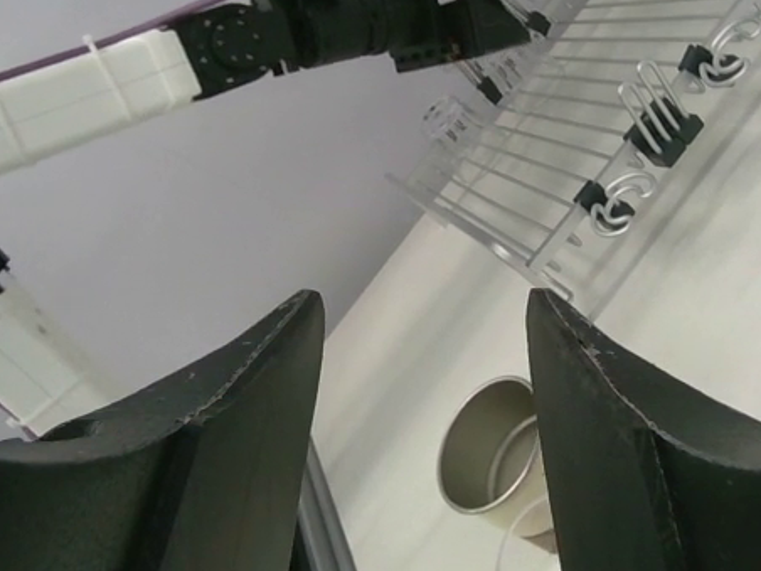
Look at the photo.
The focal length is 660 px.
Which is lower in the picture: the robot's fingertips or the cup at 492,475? the cup at 492,475
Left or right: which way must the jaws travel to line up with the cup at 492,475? right
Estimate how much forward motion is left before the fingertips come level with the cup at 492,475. approximately 5.3 cm
